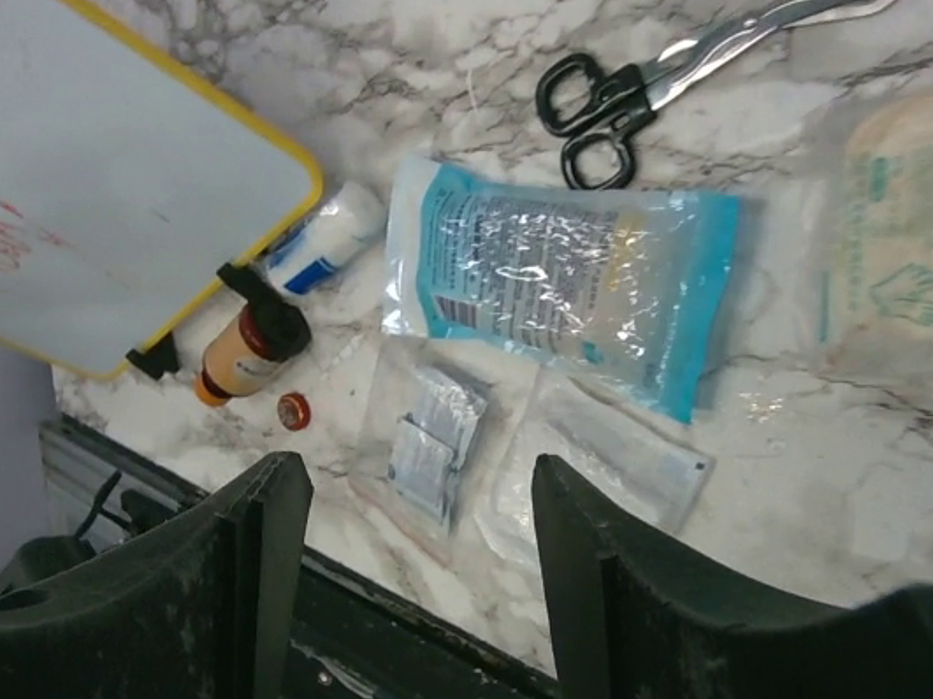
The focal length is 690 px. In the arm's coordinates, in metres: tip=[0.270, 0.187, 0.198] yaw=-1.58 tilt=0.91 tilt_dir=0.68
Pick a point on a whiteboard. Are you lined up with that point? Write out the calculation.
Whiteboard: at (69, 181)
Going straight down, the gripper lands at: (696, 356)
Gap right in the picture ≈ -0.317 m
Gap up in the picture ≈ 0.082 m
Picture right, in the arm's axes = (cos(yaw), sin(yaw)) = (cos(-1.58), sin(-1.58)) = (-0.009, -1.000)
Picture up, in the arm's axes = (-sin(yaw), cos(yaw)) = (1.000, -0.009)
Move = gap right * picture right + gap up * picture up = -0.317 * (-0.009, -1.000) + 0.082 * (1.000, -0.009) = (0.085, 0.316) m
Target = tip + move = (0.270, 0.187) + (0.085, 0.316) = (0.355, 0.503) m
Distance to move = sqrt(0.085^2 + 0.316^2) = 0.327 m
Lined up (within 0.02 m)? 0.327 >= 0.02, so no
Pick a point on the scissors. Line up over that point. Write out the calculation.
Scissors: at (626, 97)
Going straight down, the gripper lands at: (696, 356)
Gap right in the picture ≈ -0.037 m
Gap up in the picture ≈ 0.104 m
Picture right, in the arm's axes = (cos(yaw), sin(yaw)) = (cos(-1.58), sin(-1.58)) = (-0.009, -1.000)
Picture up, in the arm's axes = (-sin(yaw), cos(yaw)) = (1.000, -0.009)
Move = gap right * picture right + gap up * picture up = -0.037 * (-0.009, -1.000) + 0.104 * (1.000, -0.009) = (0.104, 0.036) m
Target = tip + move = (0.270, 0.187) + (0.104, 0.036) = (0.374, 0.223) m
Distance to move = sqrt(0.104^2 + 0.036^2) = 0.110 m
Already lined up (within 0.02 m)? 0.110 >= 0.02, so no
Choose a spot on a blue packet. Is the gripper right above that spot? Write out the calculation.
Blue packet: at (600, 285)
Going straight down, the gripper lands at: (696, 356)
Gap right in the picture ≈ -0.041 m
Gap up in the picture ≈ 0.028 m
Picture right, in the arm's axes = (cos(yaw), sin(yaw)) = (cos(-1.58), sin(-1.58)) = (-0.009, -1.000)
Picture up, in the arm's axes = (-sin(yaw), cos(yaw)) = (1.000, -0.009)
Move = gap right * picture right + gap up * picture up = -0.041 * (-0.009, -1.000) + 0.028 * (1.000, -0.009) = (0.028, 0.041) m
Target = tip + move = (0.270, 0.187) + (0.028, 0.041) = (0.298, 0.228) m
Distance to move = sqrt(0.028^2 + 0.041^2) = 0.050 m
Lined up (within 0.02 m)? 0.050 >= 0.02, so no
